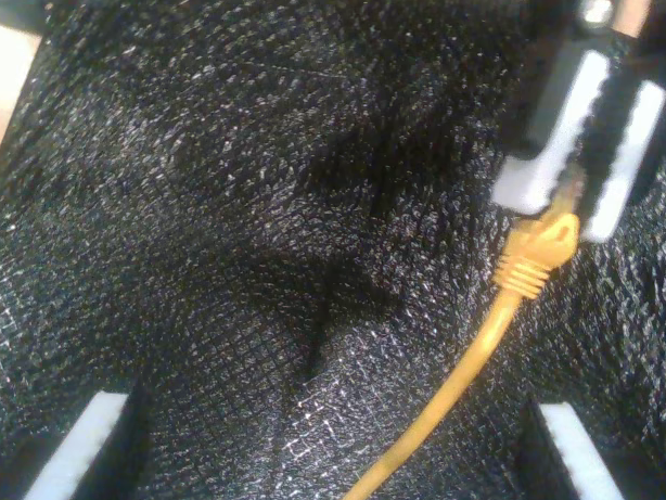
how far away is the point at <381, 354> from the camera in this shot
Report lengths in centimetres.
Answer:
Roughly 42.3 cm from the viewpoint.
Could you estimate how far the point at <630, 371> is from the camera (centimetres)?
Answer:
I'd estimate 43.4 cm.
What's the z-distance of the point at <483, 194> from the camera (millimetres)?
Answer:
I'd say 433 mm.
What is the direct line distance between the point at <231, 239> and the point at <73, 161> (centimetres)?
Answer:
About 11.0 cm.
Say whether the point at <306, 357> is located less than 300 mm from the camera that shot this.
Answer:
No.
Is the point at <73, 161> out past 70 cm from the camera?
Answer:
No.
